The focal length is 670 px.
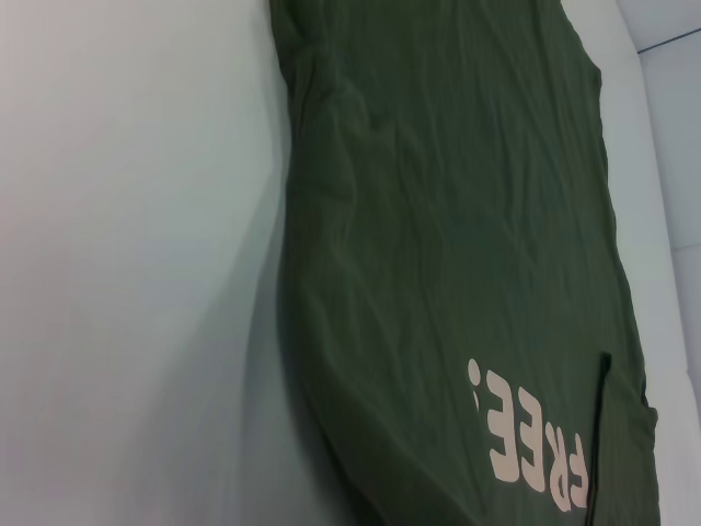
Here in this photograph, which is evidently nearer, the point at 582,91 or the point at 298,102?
the point at 298,102

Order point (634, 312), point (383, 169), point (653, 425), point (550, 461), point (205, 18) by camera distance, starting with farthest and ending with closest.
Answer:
point (634, 312) → point (653, 425) → point (550, 461) → point (383, 169) → point (205, 18)

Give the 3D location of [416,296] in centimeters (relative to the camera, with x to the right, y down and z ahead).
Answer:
(3.2, 1.3, 29.3)

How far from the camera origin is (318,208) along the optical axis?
236mm

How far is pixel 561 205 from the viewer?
529 millimetres

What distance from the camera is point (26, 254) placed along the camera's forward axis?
0.495ft

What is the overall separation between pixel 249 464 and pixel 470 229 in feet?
0.685

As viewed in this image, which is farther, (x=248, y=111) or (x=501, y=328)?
(x=501, y=328)

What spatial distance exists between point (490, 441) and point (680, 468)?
477 millimetres

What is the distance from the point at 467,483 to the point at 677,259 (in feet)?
2.654

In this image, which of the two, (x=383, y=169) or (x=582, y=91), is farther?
(x=582, y=91)

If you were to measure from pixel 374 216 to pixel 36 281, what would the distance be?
148mm

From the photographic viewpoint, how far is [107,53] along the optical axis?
184mm

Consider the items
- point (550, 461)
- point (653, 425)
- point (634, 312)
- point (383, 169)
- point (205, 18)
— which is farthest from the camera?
point (634, 312)

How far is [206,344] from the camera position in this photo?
0.190 meters

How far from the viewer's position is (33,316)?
0.149 m

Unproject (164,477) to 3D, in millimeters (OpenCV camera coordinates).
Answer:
(-45, 53, 168)

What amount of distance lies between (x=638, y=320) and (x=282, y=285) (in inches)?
22.21

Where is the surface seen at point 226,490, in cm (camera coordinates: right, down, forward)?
(-3.2, 6.1, 18.4)

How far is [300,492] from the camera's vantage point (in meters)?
0.209

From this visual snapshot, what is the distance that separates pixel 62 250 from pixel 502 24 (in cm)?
43.1

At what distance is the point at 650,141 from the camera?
1.031 m

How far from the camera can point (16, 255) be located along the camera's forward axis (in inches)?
5.87
